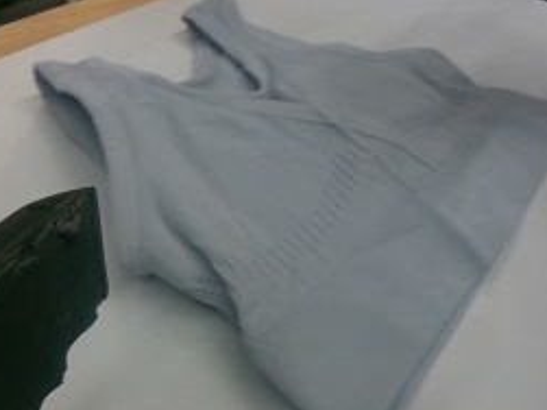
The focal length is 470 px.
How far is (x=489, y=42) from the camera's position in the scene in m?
0.442

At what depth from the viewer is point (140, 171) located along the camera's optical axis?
0.239 m

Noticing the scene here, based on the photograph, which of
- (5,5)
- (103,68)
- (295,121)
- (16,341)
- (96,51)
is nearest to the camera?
(16,341)

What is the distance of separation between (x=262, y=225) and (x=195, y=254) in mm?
38

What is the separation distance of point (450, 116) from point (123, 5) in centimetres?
37.8

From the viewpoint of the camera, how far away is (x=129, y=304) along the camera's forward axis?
23.9 centimetres

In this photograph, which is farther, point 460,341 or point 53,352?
point 460,341

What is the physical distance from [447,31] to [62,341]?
0.473 meters

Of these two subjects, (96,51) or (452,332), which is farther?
(96,51)

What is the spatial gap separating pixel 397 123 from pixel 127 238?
0.635ft

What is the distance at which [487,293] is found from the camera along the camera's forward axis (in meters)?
0.246

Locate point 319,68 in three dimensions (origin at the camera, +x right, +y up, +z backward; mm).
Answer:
(37, 108, -371)

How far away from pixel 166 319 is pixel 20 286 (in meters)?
0.173

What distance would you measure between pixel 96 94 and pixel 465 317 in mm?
234

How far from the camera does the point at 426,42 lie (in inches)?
17.29

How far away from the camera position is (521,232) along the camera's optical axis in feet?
0.903

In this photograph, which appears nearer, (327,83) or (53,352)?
(53,352)

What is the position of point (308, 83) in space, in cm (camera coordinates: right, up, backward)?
(2.6, 9.0, -34.9)

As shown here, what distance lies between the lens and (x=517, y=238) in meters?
0.272

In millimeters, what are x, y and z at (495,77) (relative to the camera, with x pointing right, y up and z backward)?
(192, 110, -397)

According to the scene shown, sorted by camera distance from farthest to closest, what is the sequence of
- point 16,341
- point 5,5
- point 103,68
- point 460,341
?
point 5,5, point 103,68, point 460,341, point 16,341

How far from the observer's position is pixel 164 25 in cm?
44.7

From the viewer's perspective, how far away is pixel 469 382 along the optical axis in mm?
213
